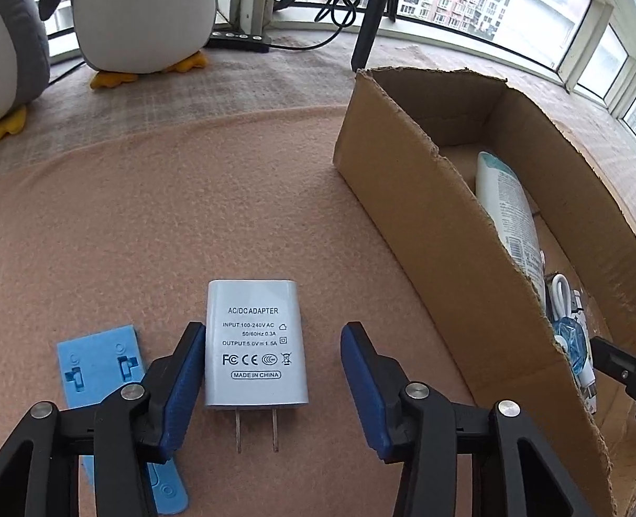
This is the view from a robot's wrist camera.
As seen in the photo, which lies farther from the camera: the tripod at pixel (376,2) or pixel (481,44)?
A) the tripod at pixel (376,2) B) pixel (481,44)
B
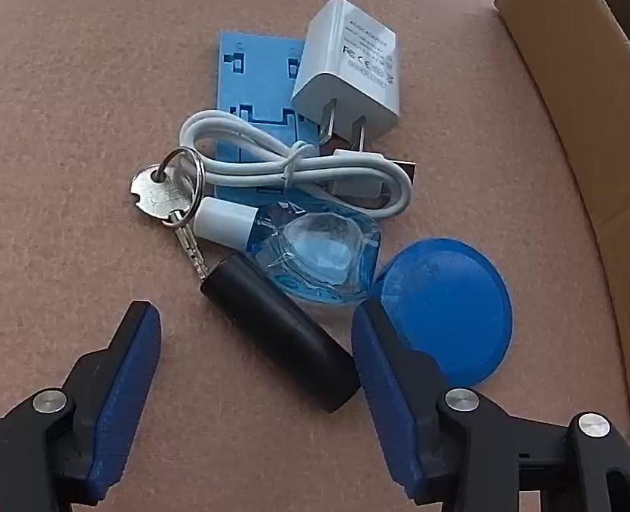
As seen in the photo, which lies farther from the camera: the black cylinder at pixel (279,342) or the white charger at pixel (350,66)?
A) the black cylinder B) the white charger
B
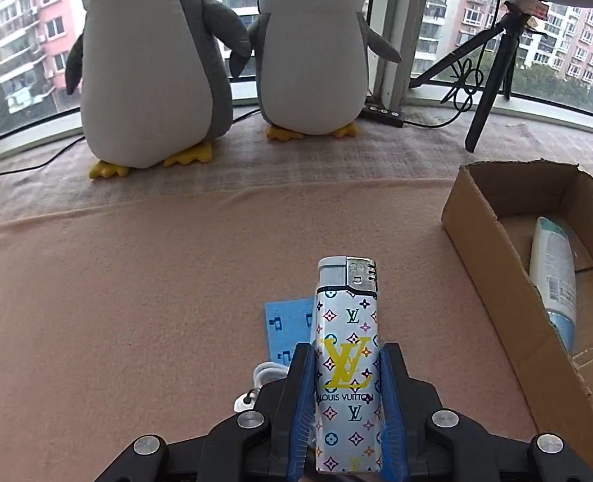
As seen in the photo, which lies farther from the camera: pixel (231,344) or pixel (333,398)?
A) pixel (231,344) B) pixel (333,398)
A
